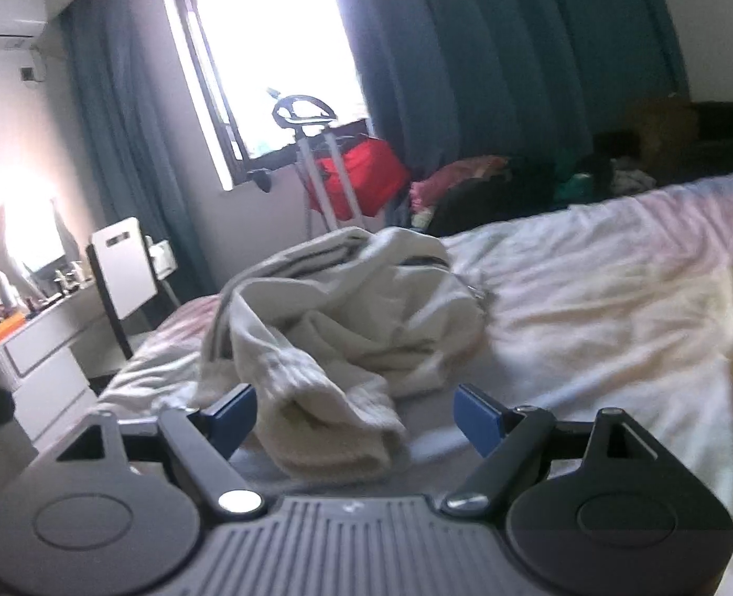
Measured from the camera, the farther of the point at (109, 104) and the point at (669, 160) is the point at (109, 104).
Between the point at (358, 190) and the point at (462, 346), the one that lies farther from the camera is the point at (358, 190).
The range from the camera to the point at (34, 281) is 1.4 metres.
